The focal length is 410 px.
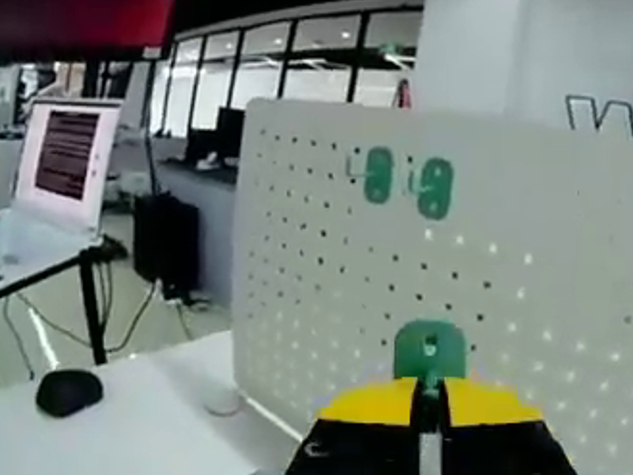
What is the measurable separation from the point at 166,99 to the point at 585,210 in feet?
20.787

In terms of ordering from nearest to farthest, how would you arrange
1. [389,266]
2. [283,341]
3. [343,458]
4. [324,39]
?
[343,458]
[389,266]
[283,341]
[324,39]

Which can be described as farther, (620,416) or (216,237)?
(216,237)

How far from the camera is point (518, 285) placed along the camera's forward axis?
251mm

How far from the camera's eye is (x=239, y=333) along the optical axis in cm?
49.0

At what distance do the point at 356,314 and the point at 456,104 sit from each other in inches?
95.31

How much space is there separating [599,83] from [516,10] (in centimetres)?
72.4

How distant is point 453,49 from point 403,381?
274.0 cm

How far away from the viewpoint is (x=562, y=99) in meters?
2.125

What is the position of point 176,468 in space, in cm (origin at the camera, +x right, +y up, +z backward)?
(-16.6, -24.3, -36.8)

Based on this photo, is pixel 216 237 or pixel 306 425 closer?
pixel 306 425

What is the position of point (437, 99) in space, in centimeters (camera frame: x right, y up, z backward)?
(78.2, 92.2, -250.0)

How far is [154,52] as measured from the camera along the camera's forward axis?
0.495 meters

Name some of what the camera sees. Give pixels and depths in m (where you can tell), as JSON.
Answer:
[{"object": "white perforated metal mounting plate", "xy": [616, 312], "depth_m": 0.205}, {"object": "small green plastic hook", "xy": [430, 350], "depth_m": 0.129}, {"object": "black mouse", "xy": [68, 391]}]

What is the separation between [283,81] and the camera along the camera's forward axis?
446.8 cm

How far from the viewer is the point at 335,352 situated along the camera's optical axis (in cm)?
37.8

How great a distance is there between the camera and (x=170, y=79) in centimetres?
564.4

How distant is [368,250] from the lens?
336mm
